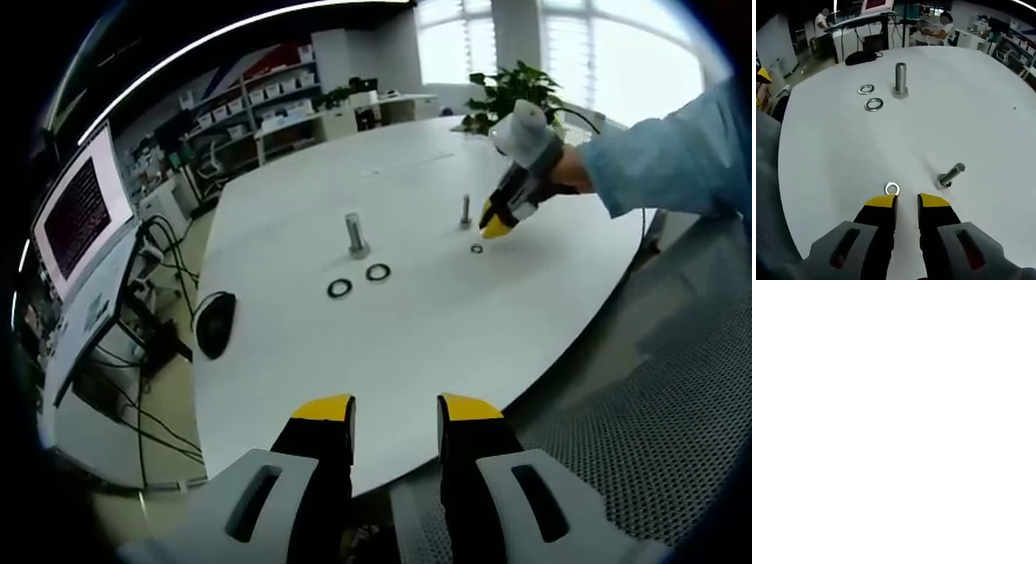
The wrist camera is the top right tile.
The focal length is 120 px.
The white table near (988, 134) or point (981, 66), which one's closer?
the white table near (988, 134)
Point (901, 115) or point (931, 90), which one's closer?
point (901, 115)
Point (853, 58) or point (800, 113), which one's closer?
point (800, 113)
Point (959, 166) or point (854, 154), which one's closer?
point (959, 166)
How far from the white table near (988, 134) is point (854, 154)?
9.1 in
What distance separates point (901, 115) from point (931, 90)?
4.0 in
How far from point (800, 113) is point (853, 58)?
9.7 in
